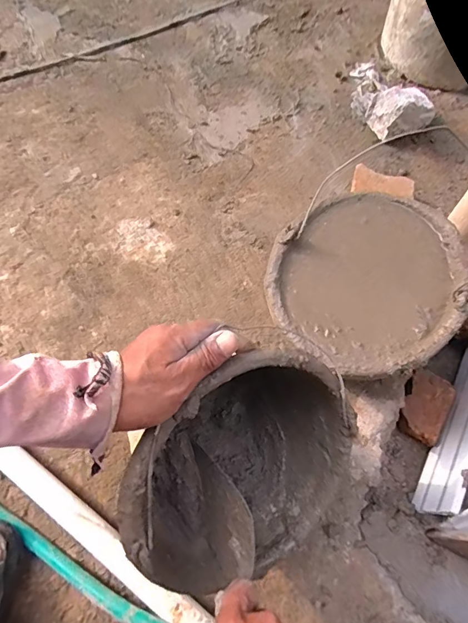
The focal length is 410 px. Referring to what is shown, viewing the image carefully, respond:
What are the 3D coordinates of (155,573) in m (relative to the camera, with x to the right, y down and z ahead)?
(-0.065, 0.215, 0.332)

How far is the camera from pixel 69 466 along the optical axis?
20.80 inches

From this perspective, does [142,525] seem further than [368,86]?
No

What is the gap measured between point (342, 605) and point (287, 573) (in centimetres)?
6.7

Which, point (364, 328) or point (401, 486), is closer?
point (364, 328)

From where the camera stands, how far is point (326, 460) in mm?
436

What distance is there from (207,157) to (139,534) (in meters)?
0.647

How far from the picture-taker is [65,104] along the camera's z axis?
845mm

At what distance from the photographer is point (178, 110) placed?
822 millimetres

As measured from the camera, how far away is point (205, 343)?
302mm

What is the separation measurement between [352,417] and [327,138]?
585 mm

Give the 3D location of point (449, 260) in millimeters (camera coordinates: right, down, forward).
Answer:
(252, -60, 473)

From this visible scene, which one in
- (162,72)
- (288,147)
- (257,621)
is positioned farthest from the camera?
(162,72)

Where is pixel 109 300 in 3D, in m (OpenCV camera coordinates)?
(-0.195, -0.018, 0.635)

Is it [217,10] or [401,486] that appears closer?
[401,486]

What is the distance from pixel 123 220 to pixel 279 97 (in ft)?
1.373

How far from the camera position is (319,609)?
1.504ft

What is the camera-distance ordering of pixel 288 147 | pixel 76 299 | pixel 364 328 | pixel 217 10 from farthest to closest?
pixel 217 10
pixel 288 147
pixel 76 299
pixel 364 328

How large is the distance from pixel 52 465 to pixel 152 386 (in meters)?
0.347

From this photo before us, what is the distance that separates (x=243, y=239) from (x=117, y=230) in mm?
218

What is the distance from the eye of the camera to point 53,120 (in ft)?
2.720

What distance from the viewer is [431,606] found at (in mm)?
459

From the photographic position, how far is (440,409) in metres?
0.569
